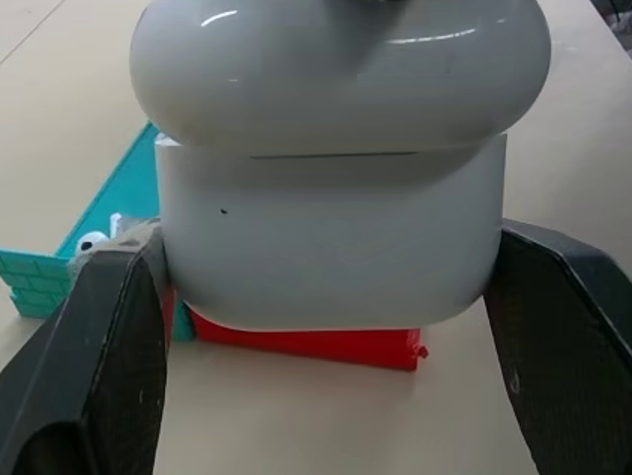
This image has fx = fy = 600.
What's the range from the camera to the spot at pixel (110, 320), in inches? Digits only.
2.6
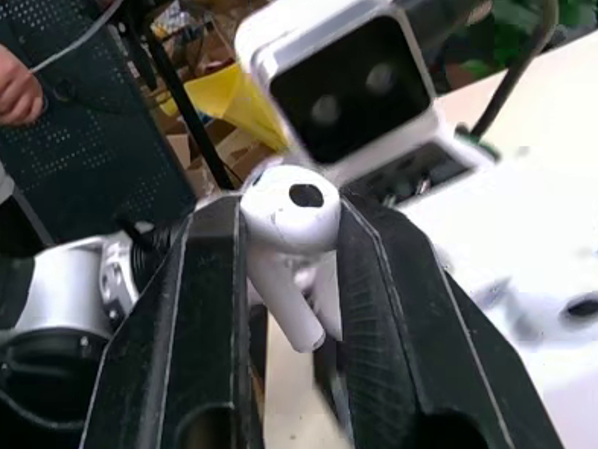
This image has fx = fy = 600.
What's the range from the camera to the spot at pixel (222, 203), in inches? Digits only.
3.6
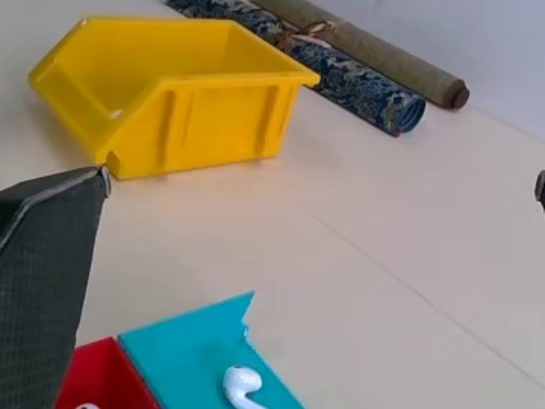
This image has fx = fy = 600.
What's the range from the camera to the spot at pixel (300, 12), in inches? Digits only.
34.8
